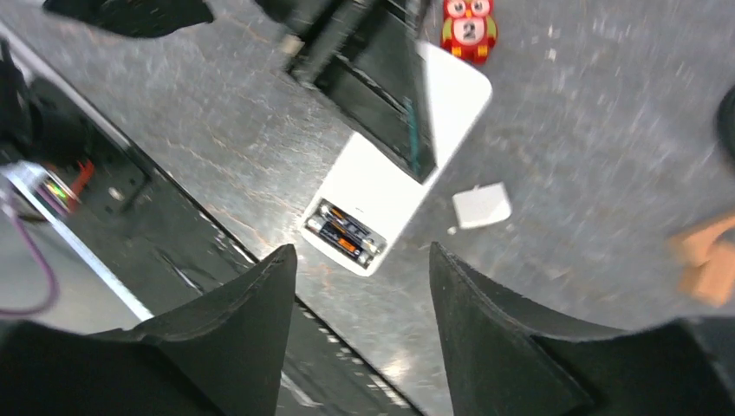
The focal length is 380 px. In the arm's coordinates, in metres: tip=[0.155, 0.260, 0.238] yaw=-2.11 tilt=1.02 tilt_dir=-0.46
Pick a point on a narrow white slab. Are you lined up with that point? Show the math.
Narrow white slab: pixel (381, 199)
Going straight down, the gripper lands at: (378, 254)
Error right in the picture: about 0.003 m
Error up in the picture: about 0.031 m
Picture right, in the arm's axes = (cos(yaw), sin(yaw)) = (cos(-2.11), sin(-2.11)) = (-0.513, -0.858)
Picture up, in the arm's axes = (-sin(yaw), cos(yaw)) = (0.858, -0.513)
Move = error right * picture right + error up * picture up = 0.003 * (-0.513, -0.858) + 0.031 * (0.858, -0.513) = (0.025, -0.018) m
Target = tip + move = (0.155, 0.260) + (0.025, -0.018) = (0.180, 0.242) m
Length of the move = sqrt(0.025^2 + (-0.018)^2) = 0.031 m
Lined up (within 0.02 m)? 0.031 >= 0.02, so no
